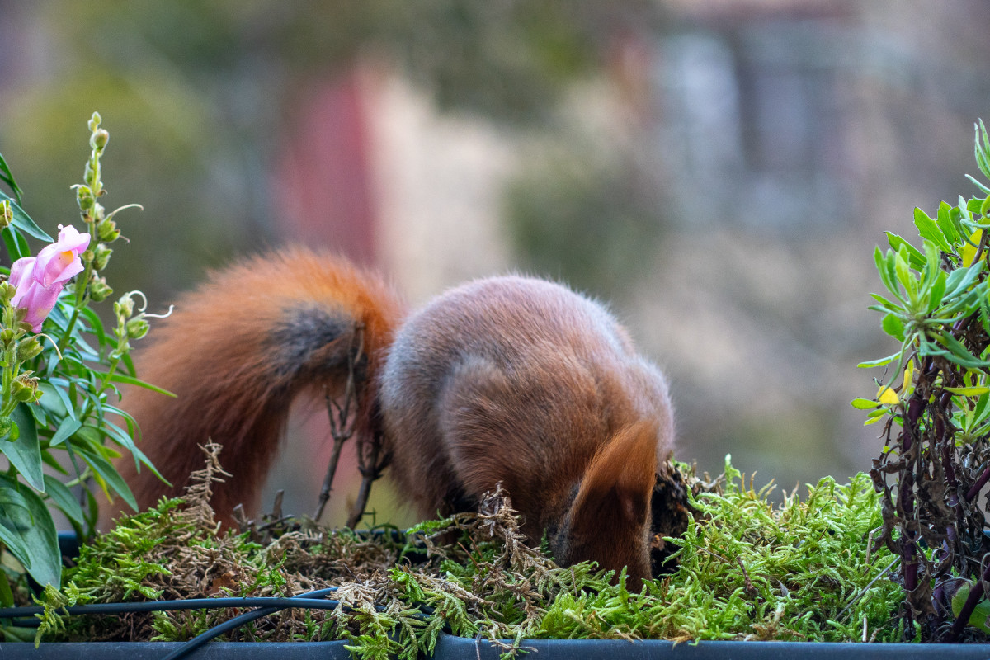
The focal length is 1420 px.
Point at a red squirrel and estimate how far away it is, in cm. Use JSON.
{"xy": [420, 395], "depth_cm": 66.7}
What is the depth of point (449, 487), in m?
0.67
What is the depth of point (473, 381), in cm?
64.5
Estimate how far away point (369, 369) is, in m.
0.73
